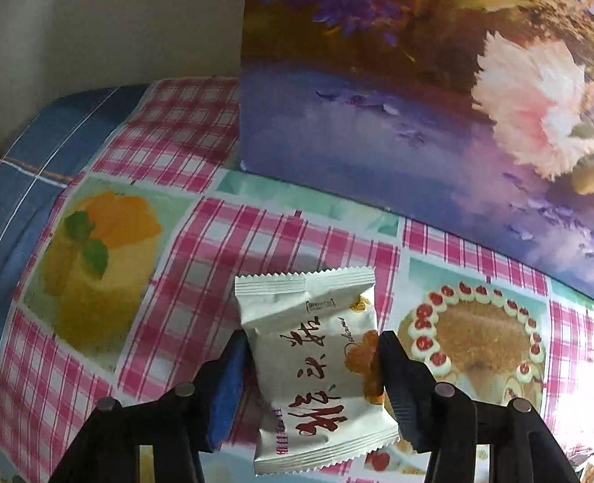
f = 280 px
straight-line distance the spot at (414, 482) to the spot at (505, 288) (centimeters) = 13
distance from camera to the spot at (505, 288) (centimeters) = 14
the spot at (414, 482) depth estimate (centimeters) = 9
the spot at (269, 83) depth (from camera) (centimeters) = 13
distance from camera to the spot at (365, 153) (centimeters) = 14
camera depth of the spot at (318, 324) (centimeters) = 11
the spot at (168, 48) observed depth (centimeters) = 21
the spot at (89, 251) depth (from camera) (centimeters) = 15
